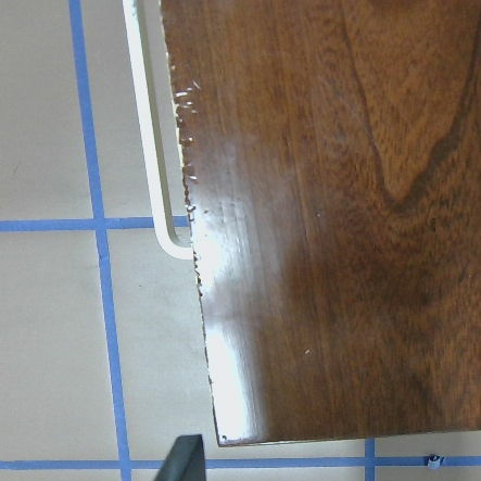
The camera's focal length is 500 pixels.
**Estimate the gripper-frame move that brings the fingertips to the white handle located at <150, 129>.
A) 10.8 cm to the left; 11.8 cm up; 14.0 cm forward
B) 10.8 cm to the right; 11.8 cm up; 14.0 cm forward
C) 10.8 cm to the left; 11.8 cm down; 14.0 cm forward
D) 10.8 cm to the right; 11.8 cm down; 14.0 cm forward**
A) 10.8 cm to the left; 11.8 cm up; 14.0 cm forward

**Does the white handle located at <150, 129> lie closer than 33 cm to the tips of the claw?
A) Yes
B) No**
A) Yes

